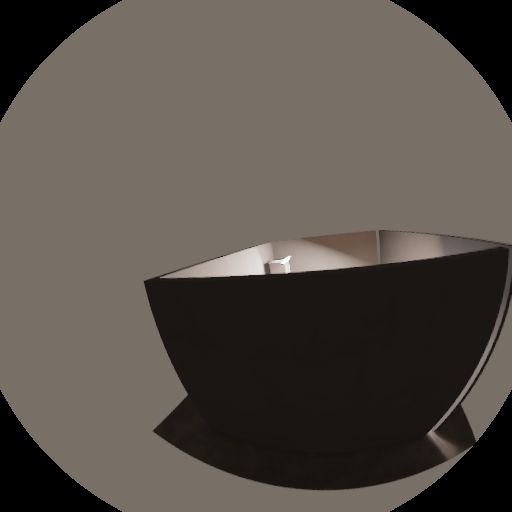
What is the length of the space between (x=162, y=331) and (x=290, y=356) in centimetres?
112.2

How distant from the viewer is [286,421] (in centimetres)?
102.8

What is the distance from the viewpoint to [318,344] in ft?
2.738

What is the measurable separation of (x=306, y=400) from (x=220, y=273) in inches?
70.78

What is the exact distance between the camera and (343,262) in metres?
4.163

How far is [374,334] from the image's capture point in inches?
28.17

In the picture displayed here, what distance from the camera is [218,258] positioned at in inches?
89.47

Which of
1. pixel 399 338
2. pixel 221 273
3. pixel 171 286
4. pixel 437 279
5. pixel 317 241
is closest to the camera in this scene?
pixel 437 279

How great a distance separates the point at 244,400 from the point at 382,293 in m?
1.348

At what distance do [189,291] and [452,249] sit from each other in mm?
2714

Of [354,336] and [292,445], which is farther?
[292,445]

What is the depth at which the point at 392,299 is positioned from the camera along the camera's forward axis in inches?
26.13

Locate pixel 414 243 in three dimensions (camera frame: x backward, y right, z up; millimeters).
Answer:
(-2019, 2610, 206)

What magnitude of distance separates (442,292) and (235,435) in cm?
260.6

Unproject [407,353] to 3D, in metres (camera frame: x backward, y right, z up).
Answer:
(-0.642, 0.911, -0.586)

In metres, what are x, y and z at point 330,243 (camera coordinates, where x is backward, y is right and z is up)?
(-4.214, 1.928, 0.323)

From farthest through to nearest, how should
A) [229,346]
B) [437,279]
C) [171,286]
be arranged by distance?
[171,286] > [229,346] > [437,279]

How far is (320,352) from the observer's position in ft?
2.746

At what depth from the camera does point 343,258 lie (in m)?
4.149

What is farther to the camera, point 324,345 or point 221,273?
point 221,273

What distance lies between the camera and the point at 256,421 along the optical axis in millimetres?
1152

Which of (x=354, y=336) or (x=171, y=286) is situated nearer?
(x=354, y=336)

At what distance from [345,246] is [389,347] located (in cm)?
381.4
